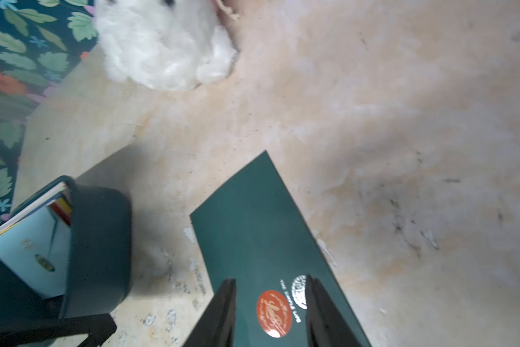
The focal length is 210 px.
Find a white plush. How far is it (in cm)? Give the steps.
Position in the image: (164, 41)
Opposite edges: (99, 37), (229, 37)
Span in the image = 229 - 99 = 130 px
Real span ≈ 12.3 cm
Distance from the camera = focal length × real span / span in the image = 210 × 12.3 / 130 = 19.9 cm
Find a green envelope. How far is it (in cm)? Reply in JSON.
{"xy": [259, 248], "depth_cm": 18.2}
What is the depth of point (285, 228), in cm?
17.5
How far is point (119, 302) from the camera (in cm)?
24.7
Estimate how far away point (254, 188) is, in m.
0.197
